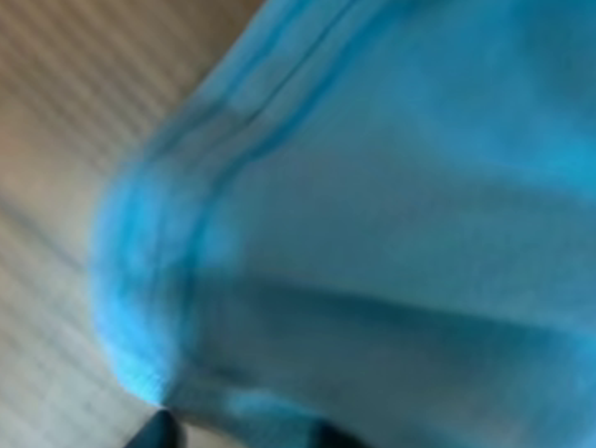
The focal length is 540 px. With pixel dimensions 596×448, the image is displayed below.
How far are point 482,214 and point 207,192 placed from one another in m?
0.04

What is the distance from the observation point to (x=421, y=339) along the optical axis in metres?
0.08

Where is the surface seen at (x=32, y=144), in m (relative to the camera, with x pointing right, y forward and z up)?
(-0.042, 0.081, 0.012)

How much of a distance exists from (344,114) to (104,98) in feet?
0.11

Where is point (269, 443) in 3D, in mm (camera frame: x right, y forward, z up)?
(-5, 95, -40)

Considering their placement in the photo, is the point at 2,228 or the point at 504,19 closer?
the point at 504,19

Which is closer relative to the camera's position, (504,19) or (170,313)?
(504,19)

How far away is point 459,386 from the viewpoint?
0.08 m

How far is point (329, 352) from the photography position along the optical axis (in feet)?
0.28

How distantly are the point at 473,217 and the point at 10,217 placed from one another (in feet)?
0.24

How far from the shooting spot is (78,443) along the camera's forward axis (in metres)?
0.10

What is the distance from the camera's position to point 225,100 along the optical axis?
7.5cm

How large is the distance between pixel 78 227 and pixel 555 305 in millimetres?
73

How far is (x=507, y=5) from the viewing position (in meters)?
0.07

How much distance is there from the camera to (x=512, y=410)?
8.3 centimetres

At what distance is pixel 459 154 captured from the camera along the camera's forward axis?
72mm

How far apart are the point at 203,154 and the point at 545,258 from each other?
50 mm

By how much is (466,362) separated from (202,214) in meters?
0.05

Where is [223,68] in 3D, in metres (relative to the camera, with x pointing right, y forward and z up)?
(-0.010, 0.074, 0.021)

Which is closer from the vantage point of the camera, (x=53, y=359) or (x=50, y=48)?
(x=50, y=48)

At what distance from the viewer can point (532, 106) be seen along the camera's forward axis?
2.74 inches
